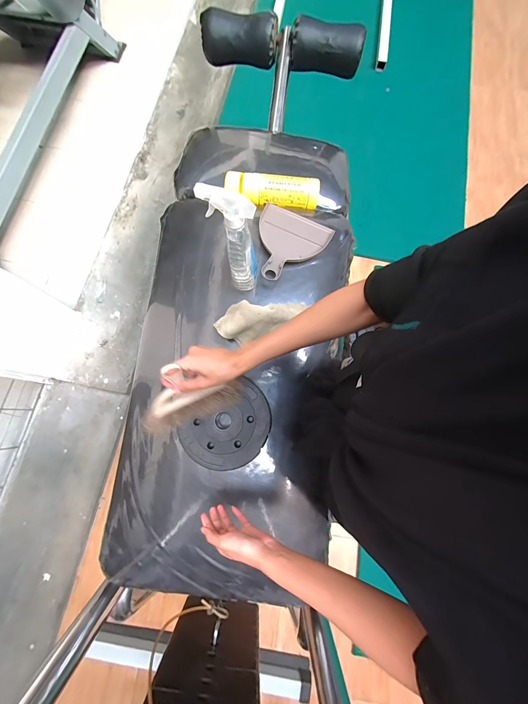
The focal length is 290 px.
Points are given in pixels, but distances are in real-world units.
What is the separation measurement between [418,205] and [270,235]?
53.48 inches

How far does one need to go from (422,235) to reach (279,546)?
6.054 ft

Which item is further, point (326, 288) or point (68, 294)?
point (68, 294)

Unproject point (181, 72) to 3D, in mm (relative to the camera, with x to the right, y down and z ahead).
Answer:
(-452, -1523, 1589)

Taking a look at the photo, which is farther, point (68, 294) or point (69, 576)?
point (68, 294)

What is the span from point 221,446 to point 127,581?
0.338m

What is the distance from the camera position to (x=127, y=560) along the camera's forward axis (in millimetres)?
572

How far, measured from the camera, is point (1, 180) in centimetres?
147.5

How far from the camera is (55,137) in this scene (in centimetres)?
176.8

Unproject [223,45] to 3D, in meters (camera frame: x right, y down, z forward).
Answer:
(-0.131, -1.001, 0.951)

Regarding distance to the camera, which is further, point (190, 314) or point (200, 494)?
point (190, 314)

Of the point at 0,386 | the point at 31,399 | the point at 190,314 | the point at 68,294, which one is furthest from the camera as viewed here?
the point at 68,294

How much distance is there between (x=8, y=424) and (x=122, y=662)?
1165 mm

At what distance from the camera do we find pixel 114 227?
135.8 cm

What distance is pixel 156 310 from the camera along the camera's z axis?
0.644 meters

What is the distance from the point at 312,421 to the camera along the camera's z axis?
47.5 centimetres

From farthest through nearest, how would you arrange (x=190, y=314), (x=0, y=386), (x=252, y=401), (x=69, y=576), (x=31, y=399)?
(x=0, y=386)
(x=31, y=399)
(x=69, y=576)
(x=190, y=314)
(x=252, y=401)

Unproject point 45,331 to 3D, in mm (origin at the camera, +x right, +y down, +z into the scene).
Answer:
(-825, -79, 1104)

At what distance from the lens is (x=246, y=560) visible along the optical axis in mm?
399

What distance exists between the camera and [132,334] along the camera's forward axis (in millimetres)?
1229

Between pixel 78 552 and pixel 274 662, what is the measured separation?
0.791m

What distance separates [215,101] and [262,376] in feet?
5.606

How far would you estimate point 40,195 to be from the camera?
66.77 inches
